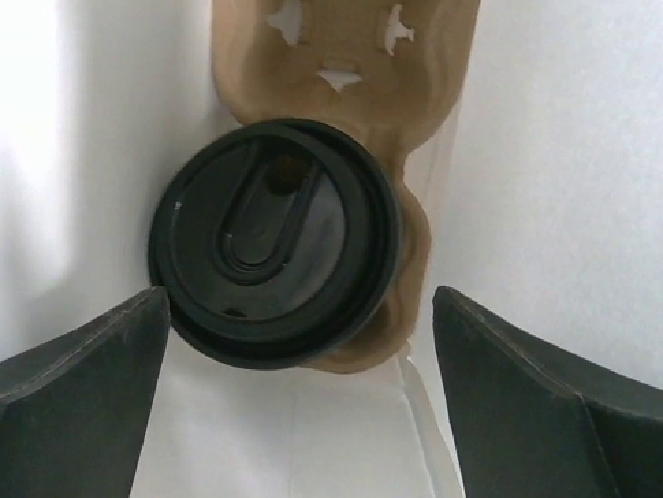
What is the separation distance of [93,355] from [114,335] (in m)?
0.010

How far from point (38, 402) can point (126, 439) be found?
4.2 cm

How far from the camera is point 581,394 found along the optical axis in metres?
0.078

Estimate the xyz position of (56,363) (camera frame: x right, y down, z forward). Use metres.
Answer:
(-0.046, 0.019, 0.089)

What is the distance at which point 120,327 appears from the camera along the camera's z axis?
0.110m

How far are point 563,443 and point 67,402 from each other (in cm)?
7.5

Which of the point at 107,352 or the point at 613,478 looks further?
the point at 107,352

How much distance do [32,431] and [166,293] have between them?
0.072 meters

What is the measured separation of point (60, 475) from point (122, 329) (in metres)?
0.033

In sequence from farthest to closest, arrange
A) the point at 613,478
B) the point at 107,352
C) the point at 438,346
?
the point at 438,346, the point at 107,352, the point at 613,478

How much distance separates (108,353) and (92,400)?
0.010 m

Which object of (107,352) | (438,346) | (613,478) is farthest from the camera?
(438,346)

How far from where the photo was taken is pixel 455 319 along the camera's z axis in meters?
0.127

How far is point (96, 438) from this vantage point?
97 mm

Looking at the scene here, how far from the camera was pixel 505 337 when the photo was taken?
10.6 cm

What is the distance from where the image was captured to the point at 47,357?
0.298 ft

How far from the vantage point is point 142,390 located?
0.407 feet

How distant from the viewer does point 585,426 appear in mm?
70

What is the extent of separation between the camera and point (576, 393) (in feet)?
0.260

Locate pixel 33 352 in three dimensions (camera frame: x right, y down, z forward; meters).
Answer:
(-0.054, 0.019, 0.094)

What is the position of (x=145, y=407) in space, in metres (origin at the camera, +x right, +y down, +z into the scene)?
(-0.045, 0.038, 0.127)

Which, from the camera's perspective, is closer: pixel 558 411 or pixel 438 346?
pixel 558 411
